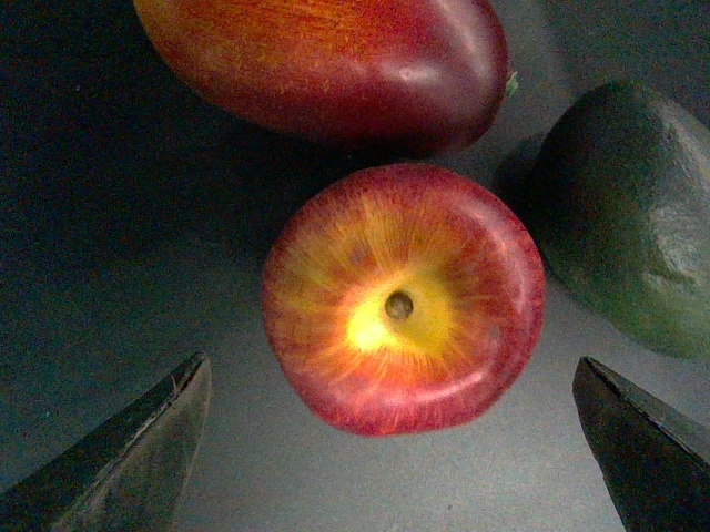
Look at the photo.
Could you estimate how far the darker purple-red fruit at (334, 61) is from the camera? 0.100 m.
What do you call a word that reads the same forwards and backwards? A palindrome
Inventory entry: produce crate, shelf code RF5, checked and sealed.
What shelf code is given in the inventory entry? RF5
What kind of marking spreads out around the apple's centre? Radiating yellow and red streaks
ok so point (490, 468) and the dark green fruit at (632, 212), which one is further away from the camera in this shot Point (490, 468).
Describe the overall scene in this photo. A round red and yellow apple sits in the middle of a dark, plain surface, with a longer red-orange fruit above it and a dark green one to the right. The tips of two dark gripper fingers reach in from the lower corners. The lighting is dim and the image is grainy.
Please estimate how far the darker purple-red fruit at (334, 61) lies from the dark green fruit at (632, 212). 0.087 m.
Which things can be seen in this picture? An apple, an elongated red-orange fruit, a dark green fruit, two gripper fingers and a plain surface are in view.
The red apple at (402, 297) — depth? 0.100 m.
